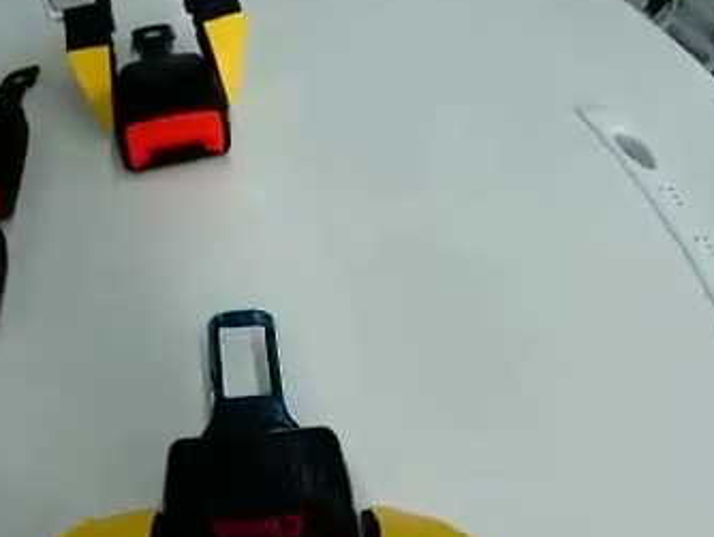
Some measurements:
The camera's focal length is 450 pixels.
Question: Check if point column 334, row 137 is closer to camera than point column 3, row 208. Yes or no?
Answer: no

Question: In this picture, how far from the camera is point column 127, row 200 (centimeters)?
Answer: roughly 18.3 centimeters

Question: how far away is point column 364, row 255 from the camera in this shot
Report lengths in centimeters.
Answer: roughly 18.8 centimeters

Question: Farther one, point column 323, row 433 or point column 593, row 236?
Answer: point column 593, row 236

Question: How distant is point column 3, row 208 from point column 336, row 229 (centimeters)?
Answer: roughly 15.0 centimeters

Question: What depth would a depth sensor at the camera report for point column 336, row 229 (centimeters)?
Answer: roughly 19.3 centimeters

